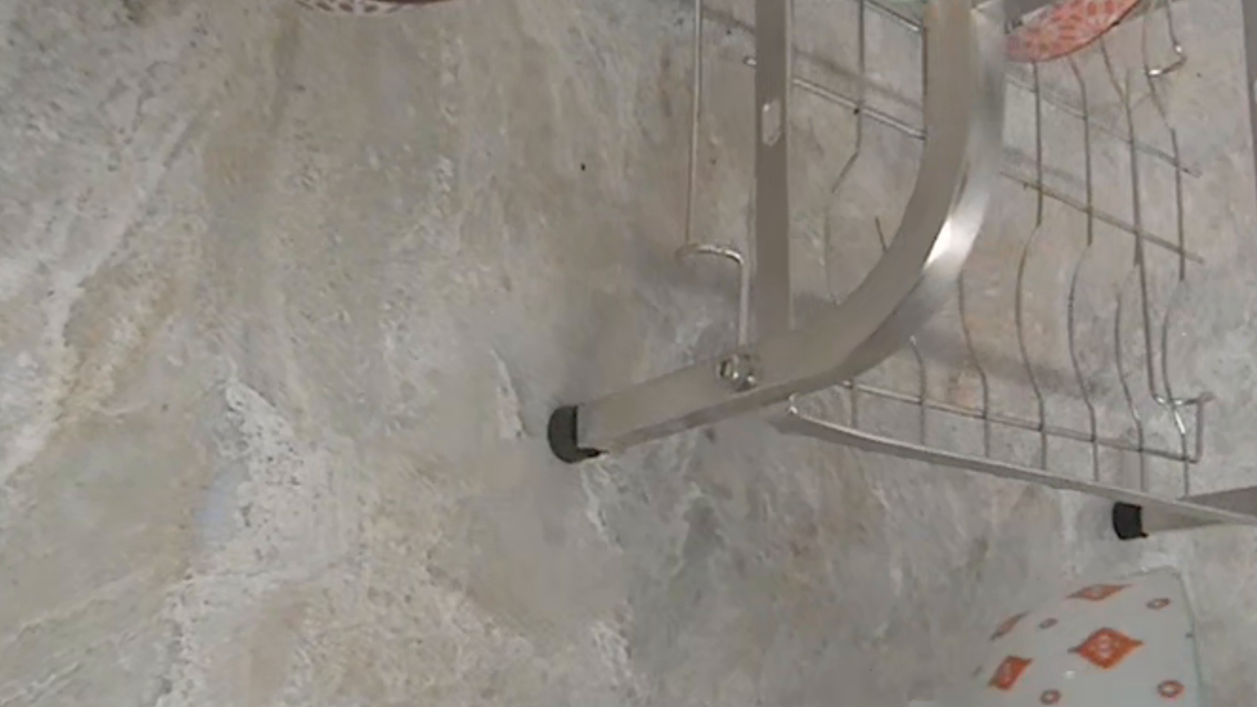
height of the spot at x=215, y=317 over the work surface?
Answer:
0.0 centimetres
